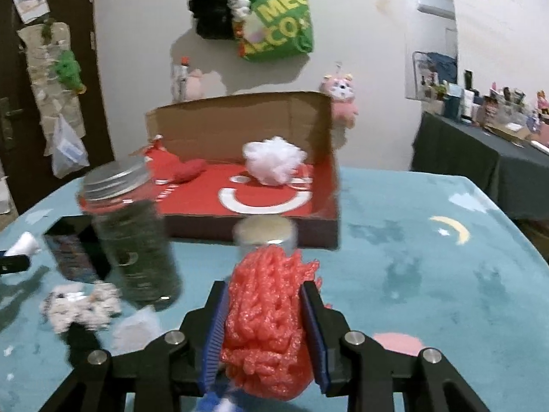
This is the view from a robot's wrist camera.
[request] Nudge the red soft ball a little rightward in the picture: are the white striped plush and the red soft ball then closer together or further apart?
A: closer together
B: further apart
[reply] B
[request] If the gripper ignored the item closer to the image's top edge, which of the red soft ball or the white striped plush would it pick?
A: the white striped plush
B: the red soft ball
[reply] A
[request] Putting the white puff and the white striped plush in a lunchbox without changing their sideways order in the image, on which side does the white striped plush end up: left or right?
A: right
B: left
[reply] B
[request] Suppose the red soft ball and the metal lid traded spots. Would the red soft ball then be nearer the camera than the metal lid?
A: no
B: yes
[reply] B
[request] For the red soft ball and the white striped plush to be equally far from the camera by moving only the red soft ball, should the red soft ball go toward the camera or away from the camera?
A: away from the camera
B: toward the camera
[reply] B
[request] In standard image coordinates, is the x value of the metal lid less than half the image width?
A: yes
B: no
[reply] A
